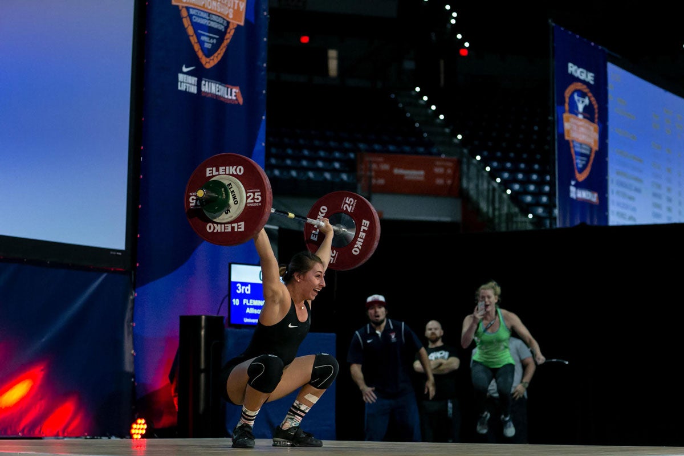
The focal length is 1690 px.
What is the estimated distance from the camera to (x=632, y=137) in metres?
16.9

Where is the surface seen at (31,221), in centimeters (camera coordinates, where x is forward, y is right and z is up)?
(1000, -183, 4)

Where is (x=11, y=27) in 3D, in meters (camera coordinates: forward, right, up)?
(9.95, -1.94, 1.18)

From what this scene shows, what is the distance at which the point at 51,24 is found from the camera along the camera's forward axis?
10.4 metres

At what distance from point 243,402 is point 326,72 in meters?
24.6

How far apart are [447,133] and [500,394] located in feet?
56.6

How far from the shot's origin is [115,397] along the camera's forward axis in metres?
10.8

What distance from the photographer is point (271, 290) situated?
22.2ft

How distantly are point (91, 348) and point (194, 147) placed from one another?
1.81 m

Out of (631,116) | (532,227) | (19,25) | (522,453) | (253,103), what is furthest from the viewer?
(532,227)

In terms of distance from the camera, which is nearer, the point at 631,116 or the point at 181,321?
the point at 181,321

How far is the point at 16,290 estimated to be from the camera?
9937 millimetres

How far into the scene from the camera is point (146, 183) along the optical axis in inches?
448

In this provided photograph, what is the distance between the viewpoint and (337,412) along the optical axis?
14214mm

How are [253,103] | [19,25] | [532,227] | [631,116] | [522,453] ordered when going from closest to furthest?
[522,453] < [19,25] < [253,103] < [631,116] < [532,227]

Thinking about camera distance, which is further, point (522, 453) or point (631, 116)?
point (631, 116)

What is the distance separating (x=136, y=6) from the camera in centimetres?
1156

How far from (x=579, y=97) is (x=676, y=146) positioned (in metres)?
3.44

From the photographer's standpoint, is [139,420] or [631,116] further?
[631,116]

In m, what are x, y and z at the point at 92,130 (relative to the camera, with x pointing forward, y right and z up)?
(10.80, -1.59, 0.62)

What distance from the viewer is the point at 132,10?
11485mm

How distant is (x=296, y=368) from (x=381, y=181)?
52.2ft

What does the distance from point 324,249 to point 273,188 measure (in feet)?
48.4
